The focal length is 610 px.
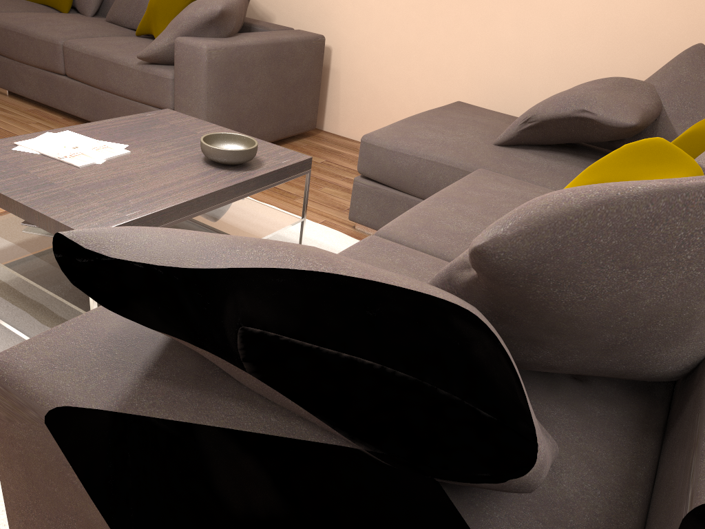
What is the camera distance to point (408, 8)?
4.25 m

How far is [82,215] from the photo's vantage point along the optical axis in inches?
71.8

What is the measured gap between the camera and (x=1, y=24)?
435 centimetres

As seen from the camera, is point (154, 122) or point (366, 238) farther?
point (154, 122)

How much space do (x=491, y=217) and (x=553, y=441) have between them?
1.21 metres

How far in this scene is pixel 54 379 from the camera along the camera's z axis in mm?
909

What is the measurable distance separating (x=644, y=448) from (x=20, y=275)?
6.25 ft

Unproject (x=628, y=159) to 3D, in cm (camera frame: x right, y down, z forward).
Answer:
(72, -27, 159)

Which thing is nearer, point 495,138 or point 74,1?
point 495,138

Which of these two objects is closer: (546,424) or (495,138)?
(546,424)

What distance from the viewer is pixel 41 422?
34.3 inches

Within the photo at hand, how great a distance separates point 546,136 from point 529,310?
2.16 meters

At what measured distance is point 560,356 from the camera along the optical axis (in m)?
1.15

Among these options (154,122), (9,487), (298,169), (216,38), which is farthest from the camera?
(216,38)

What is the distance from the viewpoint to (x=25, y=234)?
227 cm

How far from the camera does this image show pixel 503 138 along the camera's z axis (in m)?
3.01

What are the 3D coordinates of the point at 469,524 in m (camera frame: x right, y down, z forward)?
(0.19, 0.43, 1.02)

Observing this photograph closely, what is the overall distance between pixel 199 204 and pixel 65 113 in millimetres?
3001

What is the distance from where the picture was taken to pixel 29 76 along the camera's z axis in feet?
14.4

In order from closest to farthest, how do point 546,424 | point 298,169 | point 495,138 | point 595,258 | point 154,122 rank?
point 595,258 < point 546,424 < point 298,169 < point 154,122 < point 495,138

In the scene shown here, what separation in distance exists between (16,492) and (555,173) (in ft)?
8.08

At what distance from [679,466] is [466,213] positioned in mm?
1296

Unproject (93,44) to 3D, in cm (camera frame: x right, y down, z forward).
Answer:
(-171, -146, 405)
